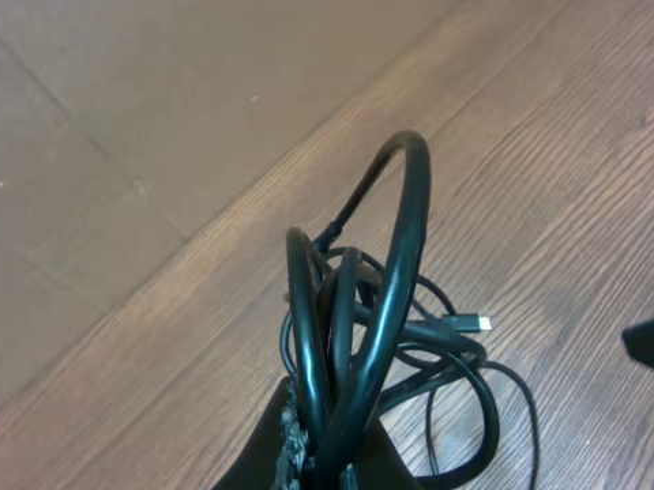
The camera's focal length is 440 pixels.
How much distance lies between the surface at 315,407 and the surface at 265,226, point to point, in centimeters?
54.4 cm.
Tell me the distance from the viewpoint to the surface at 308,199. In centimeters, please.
61.7 cm.
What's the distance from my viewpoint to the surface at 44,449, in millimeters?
517 mm.
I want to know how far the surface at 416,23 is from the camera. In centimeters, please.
73.5 cm.
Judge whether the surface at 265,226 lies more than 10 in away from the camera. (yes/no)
Yes.
